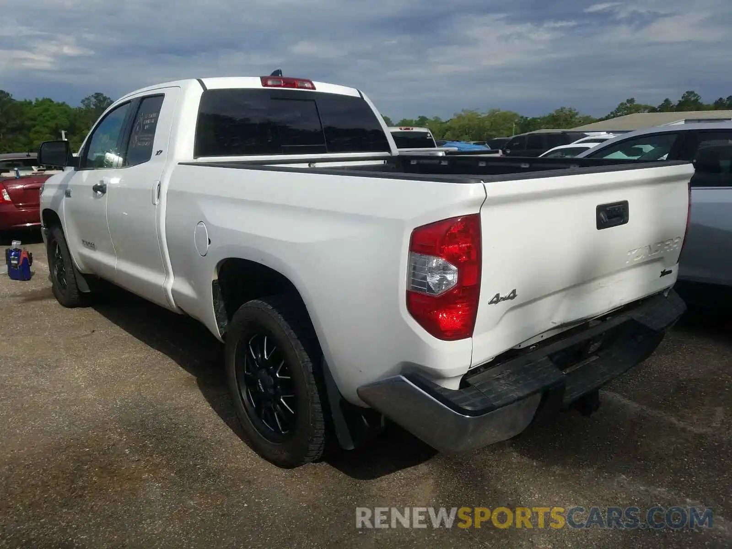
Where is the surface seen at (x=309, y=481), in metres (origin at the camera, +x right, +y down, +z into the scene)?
(-0.27, 1.00, 2.92)

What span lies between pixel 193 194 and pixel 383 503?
1.87m

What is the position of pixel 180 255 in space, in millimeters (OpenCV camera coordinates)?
(-1057, -111, 3441)

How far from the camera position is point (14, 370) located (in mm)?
4316

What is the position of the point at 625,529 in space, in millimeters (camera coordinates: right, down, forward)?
(1085, 1064, 2518)

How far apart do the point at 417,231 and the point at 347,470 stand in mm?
1472

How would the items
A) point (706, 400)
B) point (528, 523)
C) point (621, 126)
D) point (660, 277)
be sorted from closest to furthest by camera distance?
1. point (528, 523)
2. point (660, 277)
3. point (706, 400)
4. point (621, 126)

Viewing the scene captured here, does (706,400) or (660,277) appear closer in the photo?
(660,277)

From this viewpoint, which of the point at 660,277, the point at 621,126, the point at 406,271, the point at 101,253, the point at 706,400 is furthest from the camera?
the point at 621,126

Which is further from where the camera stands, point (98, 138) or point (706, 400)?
point (98, 138)

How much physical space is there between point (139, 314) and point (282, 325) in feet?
11.1

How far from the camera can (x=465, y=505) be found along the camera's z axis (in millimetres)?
2701

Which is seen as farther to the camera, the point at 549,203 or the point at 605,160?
the point at 605,160

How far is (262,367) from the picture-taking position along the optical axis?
3.03 meters

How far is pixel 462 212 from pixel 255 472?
176cm

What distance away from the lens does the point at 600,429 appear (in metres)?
3.33

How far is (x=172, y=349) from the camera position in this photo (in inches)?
185

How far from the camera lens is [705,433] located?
3.28 meters

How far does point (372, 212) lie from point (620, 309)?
4.87 feet

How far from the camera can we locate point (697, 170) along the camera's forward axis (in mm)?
4578

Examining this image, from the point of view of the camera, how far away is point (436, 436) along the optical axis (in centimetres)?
220

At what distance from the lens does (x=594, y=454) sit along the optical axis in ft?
10.1

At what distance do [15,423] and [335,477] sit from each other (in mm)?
1985
